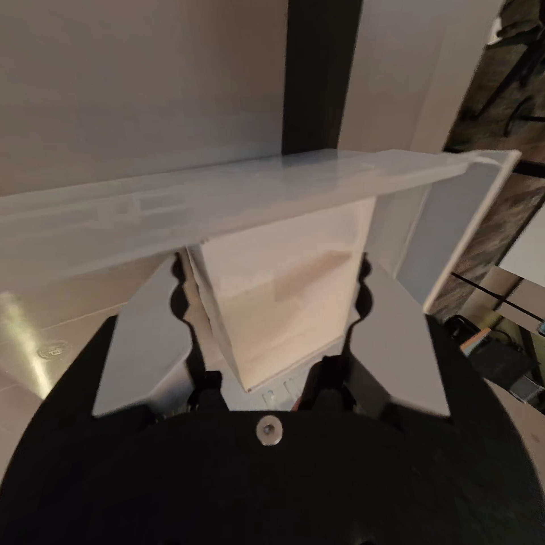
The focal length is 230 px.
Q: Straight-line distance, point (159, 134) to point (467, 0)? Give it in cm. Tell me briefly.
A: The Euclidean distance from point (159, 134) to point (467, 0) measures 22.6 centimeters.
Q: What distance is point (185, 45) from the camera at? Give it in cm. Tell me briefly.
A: The estimated depth of point (185, 45) from the camera is 10.2 centimeters.
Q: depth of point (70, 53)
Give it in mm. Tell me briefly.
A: Point (70, 53) appears at a camera distance of 89 millimeters.
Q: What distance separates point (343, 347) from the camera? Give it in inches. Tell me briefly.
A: The camera is separated from point (343, 347) by 3.0 inches.
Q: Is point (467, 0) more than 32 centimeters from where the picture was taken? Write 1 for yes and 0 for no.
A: 0
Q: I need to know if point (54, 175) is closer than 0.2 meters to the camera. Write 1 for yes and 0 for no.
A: 1
